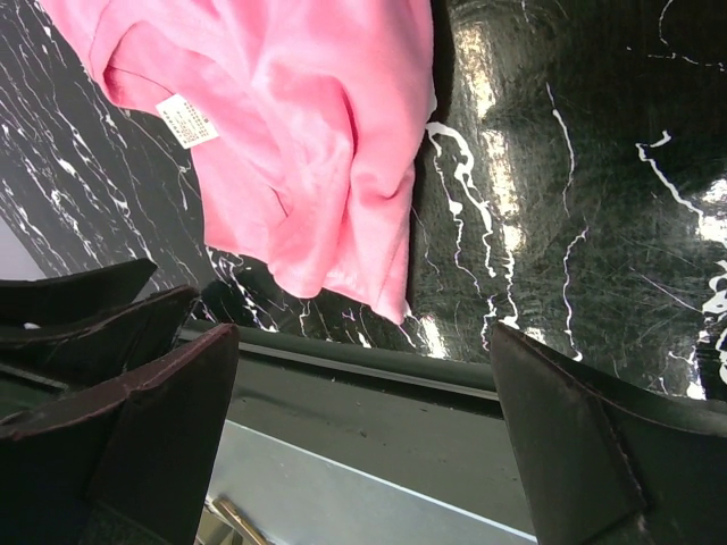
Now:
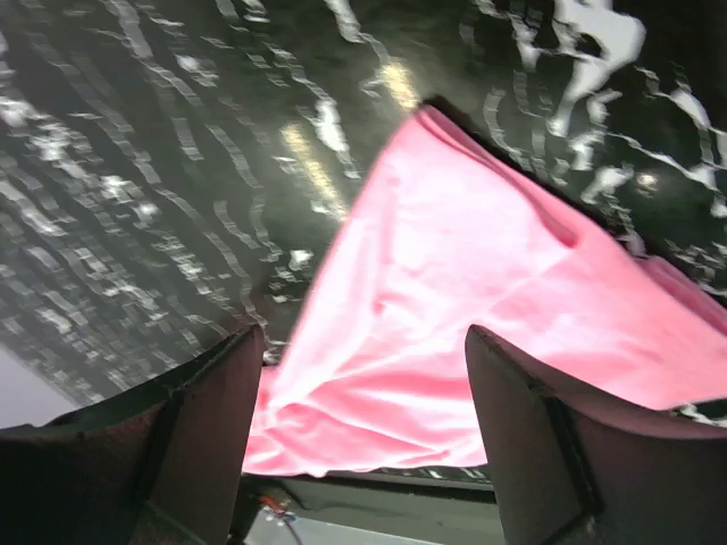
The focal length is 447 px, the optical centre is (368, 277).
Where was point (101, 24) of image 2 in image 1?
out of view
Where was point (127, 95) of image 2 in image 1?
out of view
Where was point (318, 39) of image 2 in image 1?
out of view
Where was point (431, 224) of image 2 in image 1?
out of view
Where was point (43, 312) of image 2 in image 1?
out of view
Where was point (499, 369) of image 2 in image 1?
on the gripper
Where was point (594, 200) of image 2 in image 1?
out of view
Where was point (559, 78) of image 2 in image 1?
out of view
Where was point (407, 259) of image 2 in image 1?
out of view
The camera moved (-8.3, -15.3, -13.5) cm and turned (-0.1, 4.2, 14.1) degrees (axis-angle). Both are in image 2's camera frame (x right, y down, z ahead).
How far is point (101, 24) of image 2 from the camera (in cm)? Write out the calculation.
Match in image 1: out of view, so can't triangulate
Depth by eye ≈ 23.7 cm
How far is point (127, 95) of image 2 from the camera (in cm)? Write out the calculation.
Match in image 1: out of view, so can't triangulate
Depth by eye ≈ 26.3 cm
